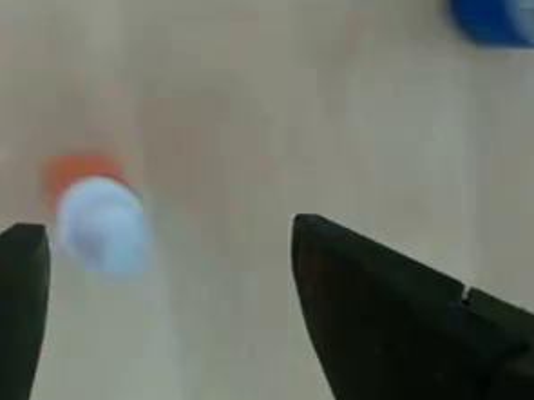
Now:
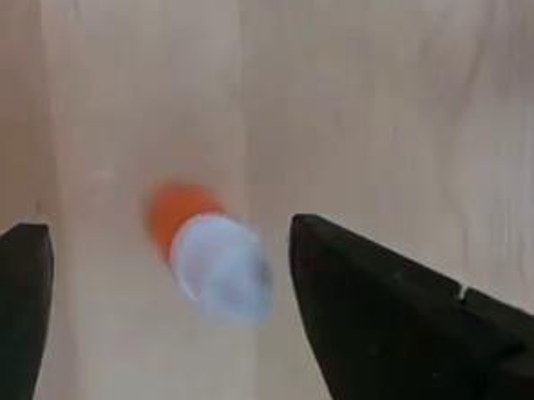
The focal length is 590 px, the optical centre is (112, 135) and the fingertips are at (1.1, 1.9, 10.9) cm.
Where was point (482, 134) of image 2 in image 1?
[370, 87]
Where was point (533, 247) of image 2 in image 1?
[428, 191]
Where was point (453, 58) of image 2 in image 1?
[329, 15]
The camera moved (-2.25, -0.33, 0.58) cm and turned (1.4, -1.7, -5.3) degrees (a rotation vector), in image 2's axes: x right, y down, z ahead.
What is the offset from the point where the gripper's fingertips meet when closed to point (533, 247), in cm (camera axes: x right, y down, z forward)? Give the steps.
Same point in image 1: (428, 191)
Lens distortion: small
Without the rotation = (428, 191) rotated by (-1.4, 1.7, 5.3) degrees = (445, 237)
Shift in x = 445 - 533 = -88 px
Pixels from centre = 445 - 112 = 333 px
Depth = (focal length · move right - pixels from centre · move ahead) / shift = (590 · (-2.25) - 333 · 0.58) / (-88) = (-1327.5 - 193.14) / (-88) = -1520.64 / (-88) = 17.3 cm
Right of the camera ≈ 12.5 cm
Down from the camera ≈ 3.3 cm
Offset = (right, down, depth) - fingertips = (12.5, 3.3, 17.3) - (1.1, 1.9, 10.9) = (11.4, 1.4, 6.4) cm
Would the fingertips close on that exact spot? no
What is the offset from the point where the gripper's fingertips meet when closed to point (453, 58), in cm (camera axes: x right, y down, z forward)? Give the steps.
Same point in image 1: (329, 15)
Lens distortion: small
Without the rotation = (329, 15) rotated by (-1.4, 1.7, 5.3) degrees = (358, 50)
Shift in x = 358 - 453 = -95 px
Pixels from centre = 358 - 112 = 246 px
Depth = (focal length · move right - pixels from centre · move ahead) / shift = (590 · (-2.25) - 246 · 0.58) / (-95) = (-1327.5 - 142.68) / (-95) = -1470.18 / (-95) = 15.5 cm
Right of the camera = (x - centre x) · depth / focal length = (453 - 112) · 15.5 / 590 = 9.0 cm
Down from the camera = (y - centre y) · depth / focal length = (58 - 135) · 15.5 / 590 = -2.0 cm
Offset = (right, down, depth) - fingertips = (9.0, -2.0, 15.5) - (1.1, 1.9, 10.9) = (7.9, -3.9, 4.6) cm
Would the fingertips close on that exact spot? no
